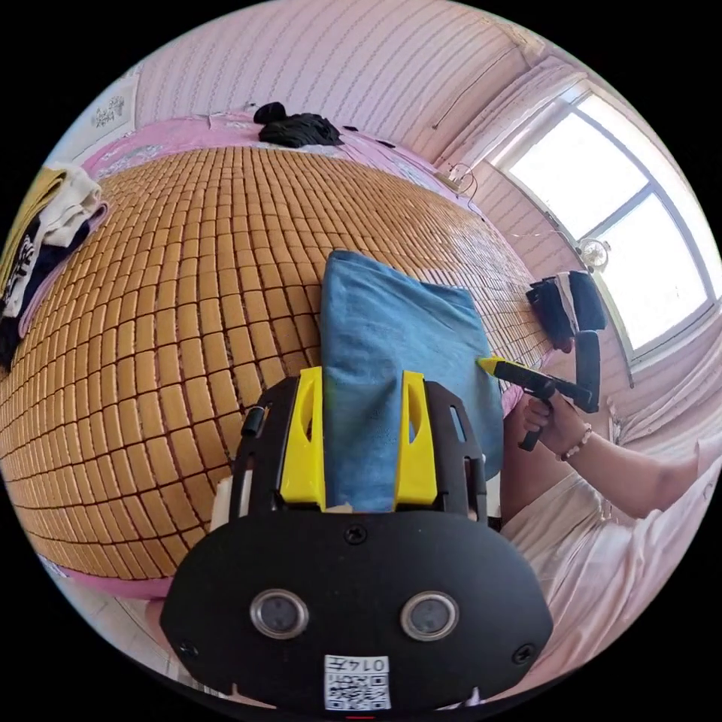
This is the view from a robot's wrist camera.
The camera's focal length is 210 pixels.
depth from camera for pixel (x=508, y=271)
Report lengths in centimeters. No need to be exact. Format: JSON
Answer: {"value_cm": 70}
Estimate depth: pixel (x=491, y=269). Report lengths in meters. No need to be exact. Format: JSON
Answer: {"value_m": 0.59}
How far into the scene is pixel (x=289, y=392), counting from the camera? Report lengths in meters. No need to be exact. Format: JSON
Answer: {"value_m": 0.10}
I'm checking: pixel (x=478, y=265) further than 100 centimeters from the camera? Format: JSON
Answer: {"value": false}
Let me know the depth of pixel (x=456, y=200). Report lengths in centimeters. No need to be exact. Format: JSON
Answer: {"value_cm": 89}
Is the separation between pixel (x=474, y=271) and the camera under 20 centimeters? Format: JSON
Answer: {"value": false}
